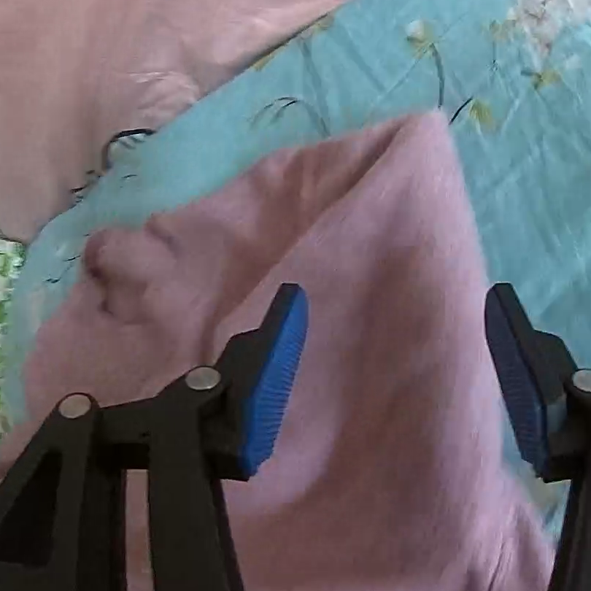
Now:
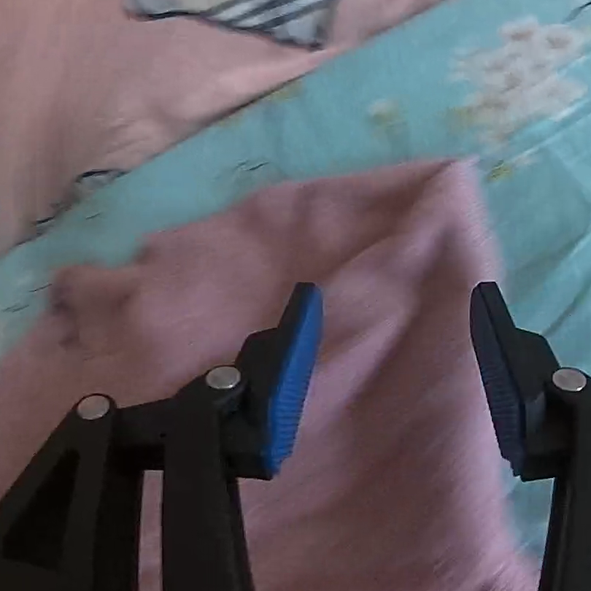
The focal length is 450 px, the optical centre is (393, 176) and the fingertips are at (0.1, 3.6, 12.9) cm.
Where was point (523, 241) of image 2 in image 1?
[581, 143]
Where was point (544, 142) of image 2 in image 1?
out of view
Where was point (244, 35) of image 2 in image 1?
out of view
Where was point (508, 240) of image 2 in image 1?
[566, 143]
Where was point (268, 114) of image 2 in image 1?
[304, 49]
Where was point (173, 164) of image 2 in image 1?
[205, 116]
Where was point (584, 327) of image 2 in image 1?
out of view
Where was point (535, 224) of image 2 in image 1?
out of view
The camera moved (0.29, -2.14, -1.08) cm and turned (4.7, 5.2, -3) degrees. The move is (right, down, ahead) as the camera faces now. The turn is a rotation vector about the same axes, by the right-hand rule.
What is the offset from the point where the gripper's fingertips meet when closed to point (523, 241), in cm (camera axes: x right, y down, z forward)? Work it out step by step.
Same point in image 1: (581, 143)
Lens distortion: too large to triangulate
Estimated depth: about 18.1 cm
Right of the camera: about 5.4 cm
Down from the camera: about 2.7 cm
Offset = (right, down, depth) - fingertips = (5.4, 2.7, 18.1) - (0.1, 3.6, 12.9) = (5.3, -0.9, 5.2) cm
Would closing now pinch that exact spot? no
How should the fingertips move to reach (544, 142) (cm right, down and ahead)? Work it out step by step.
Same point in image 1: out of view, so can't triangulate
Estimated depth: about 19.7 cm
Right of the camera: about 6.9 cm
Down from the camera: about -1.5 cm
Offset = (right, down, depth) - fingertips = (6.9, -1.5, 19.7) - (0.1, 3.6, 12.9) = (6.8, -5.1, 6.8) cm
Would closing now pinch that exact spot? no
